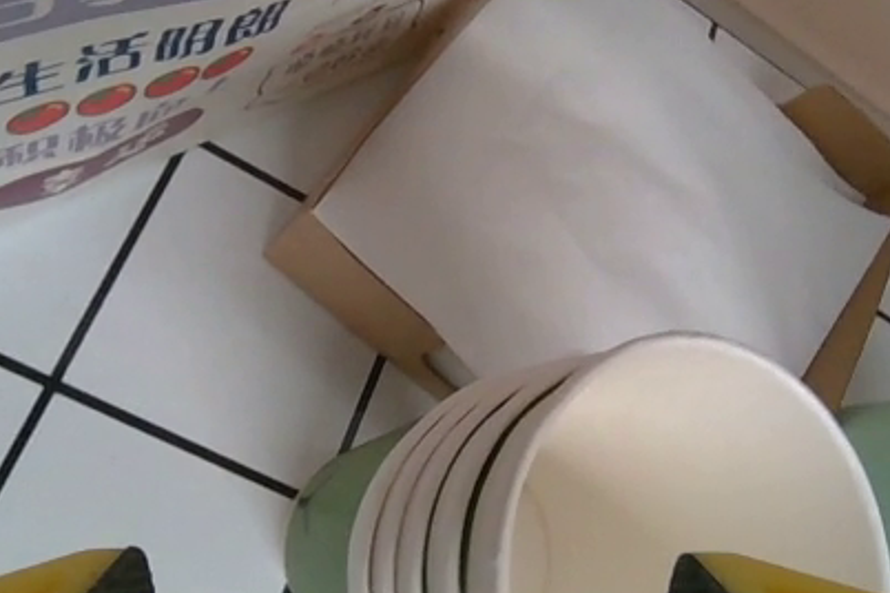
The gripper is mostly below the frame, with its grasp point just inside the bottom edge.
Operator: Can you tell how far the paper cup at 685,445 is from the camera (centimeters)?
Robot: 19.3 cm
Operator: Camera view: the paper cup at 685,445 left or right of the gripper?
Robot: Right
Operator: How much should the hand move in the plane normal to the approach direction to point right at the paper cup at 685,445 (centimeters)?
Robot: 6.1 cm to the right, 4.8 cm down
